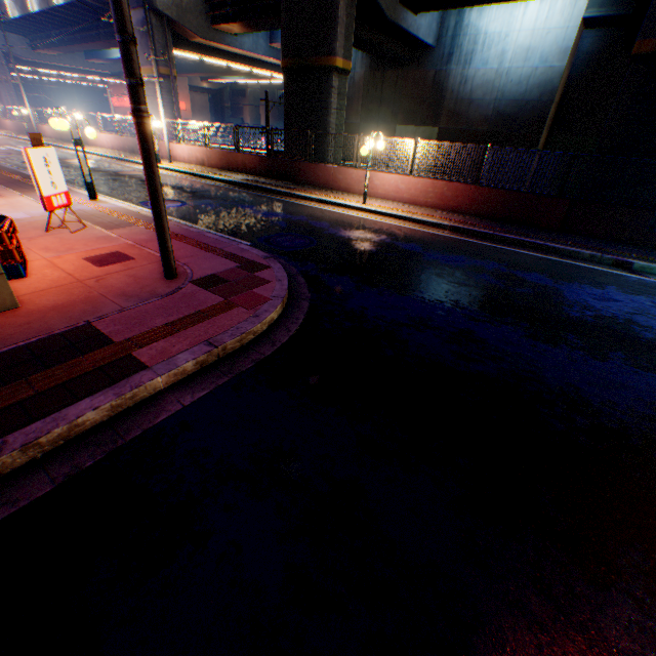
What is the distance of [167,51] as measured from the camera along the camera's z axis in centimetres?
2095

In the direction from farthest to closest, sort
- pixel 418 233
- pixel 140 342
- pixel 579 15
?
pixel 579 15
pixel 418 233
pixel 140 342

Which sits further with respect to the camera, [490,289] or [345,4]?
[345,4]

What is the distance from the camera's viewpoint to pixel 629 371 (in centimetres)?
453

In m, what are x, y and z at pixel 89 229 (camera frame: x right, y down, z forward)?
(-5.64, -2.34, 7.77)

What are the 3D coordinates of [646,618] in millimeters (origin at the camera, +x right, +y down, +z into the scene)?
(2064, 1884, 2127)

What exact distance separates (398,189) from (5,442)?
13.5 m

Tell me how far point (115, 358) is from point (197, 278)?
2376 mm

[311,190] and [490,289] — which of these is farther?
[311,190]

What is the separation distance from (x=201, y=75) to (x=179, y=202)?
4750cm

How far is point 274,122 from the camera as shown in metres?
66.7

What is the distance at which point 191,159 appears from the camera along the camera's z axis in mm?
19844

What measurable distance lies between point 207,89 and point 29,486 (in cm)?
6994

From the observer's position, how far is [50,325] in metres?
4.19

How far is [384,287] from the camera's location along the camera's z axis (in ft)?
21.2

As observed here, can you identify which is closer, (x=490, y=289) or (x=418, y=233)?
(x=490, y=289)

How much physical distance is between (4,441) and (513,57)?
2530cm

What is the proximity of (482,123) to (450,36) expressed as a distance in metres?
5.19

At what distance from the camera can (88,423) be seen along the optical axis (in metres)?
3.05

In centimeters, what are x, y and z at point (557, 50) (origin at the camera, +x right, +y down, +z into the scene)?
(1175, -1423, 1683)

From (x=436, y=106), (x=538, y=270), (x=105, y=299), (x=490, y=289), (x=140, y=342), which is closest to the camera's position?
(x=140, y=342)

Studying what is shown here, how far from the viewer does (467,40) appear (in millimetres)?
18750

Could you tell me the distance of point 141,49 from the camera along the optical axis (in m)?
21.0
